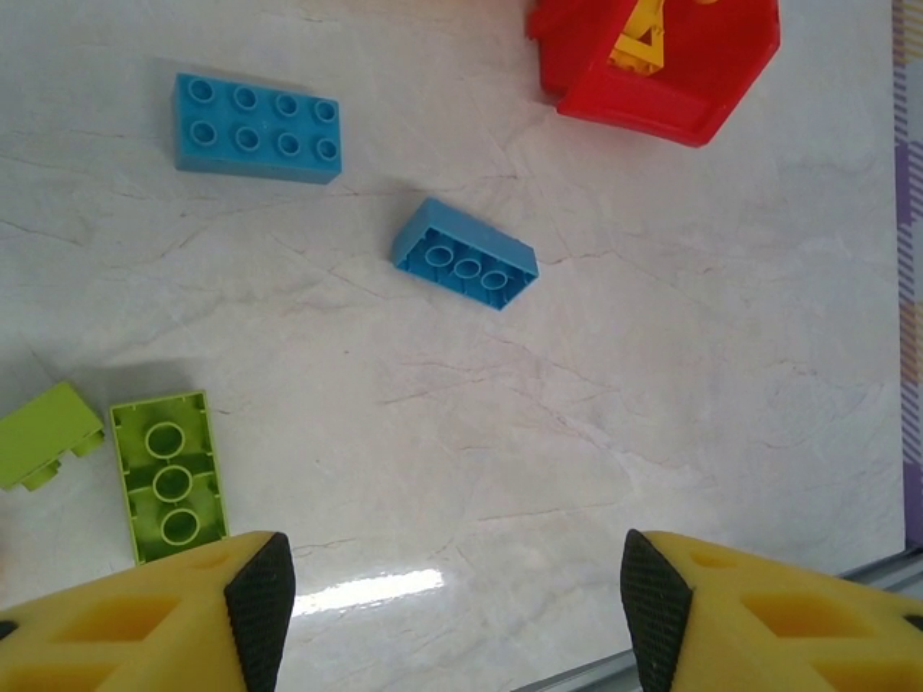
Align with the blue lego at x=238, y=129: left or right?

left

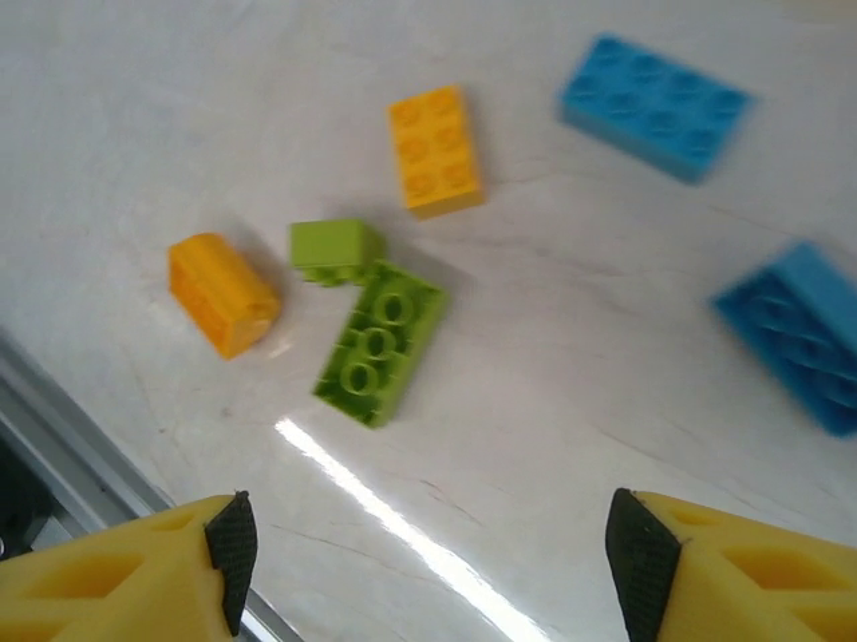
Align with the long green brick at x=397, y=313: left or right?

left

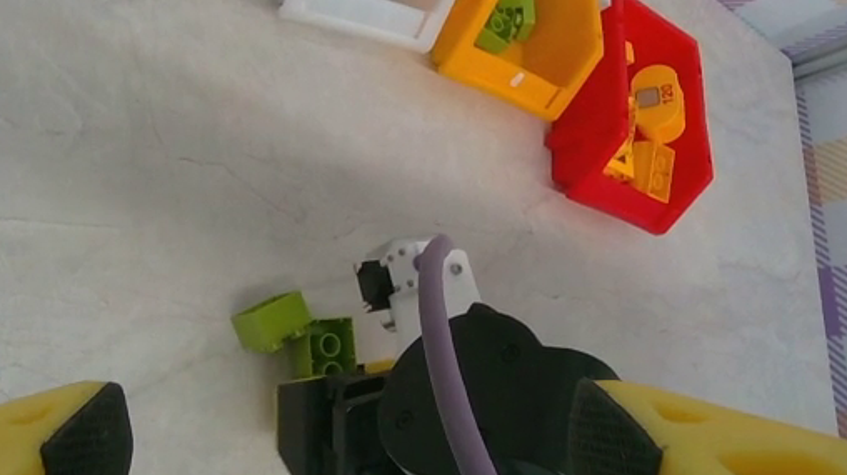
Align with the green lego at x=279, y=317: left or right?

left

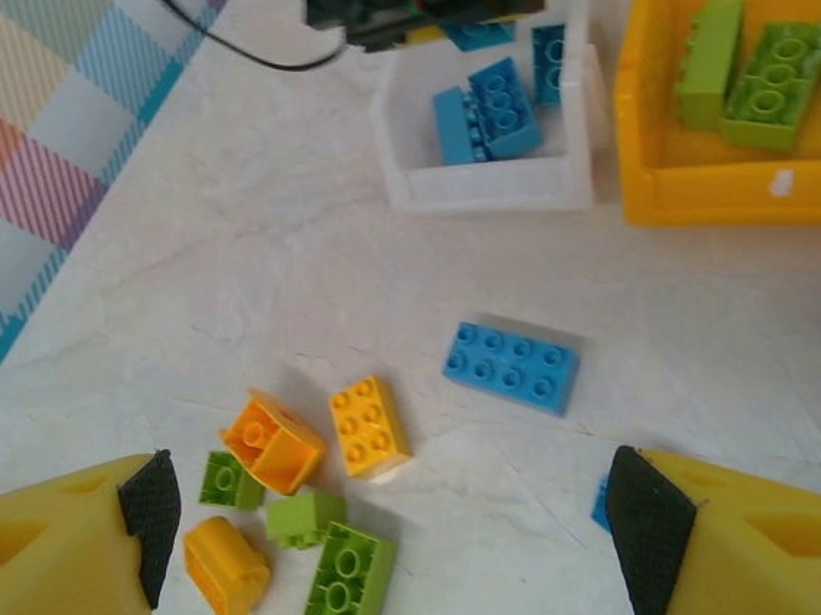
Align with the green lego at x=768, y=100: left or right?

right

